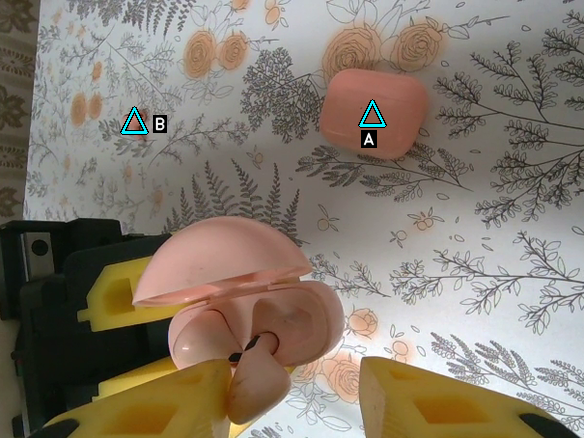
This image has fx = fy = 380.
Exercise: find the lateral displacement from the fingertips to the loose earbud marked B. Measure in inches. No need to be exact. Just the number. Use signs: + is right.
-6
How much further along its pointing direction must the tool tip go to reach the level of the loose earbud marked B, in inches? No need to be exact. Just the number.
12
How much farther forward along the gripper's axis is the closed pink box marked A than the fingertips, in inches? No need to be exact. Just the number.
6
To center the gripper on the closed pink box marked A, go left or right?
right
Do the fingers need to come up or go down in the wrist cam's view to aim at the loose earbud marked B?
up
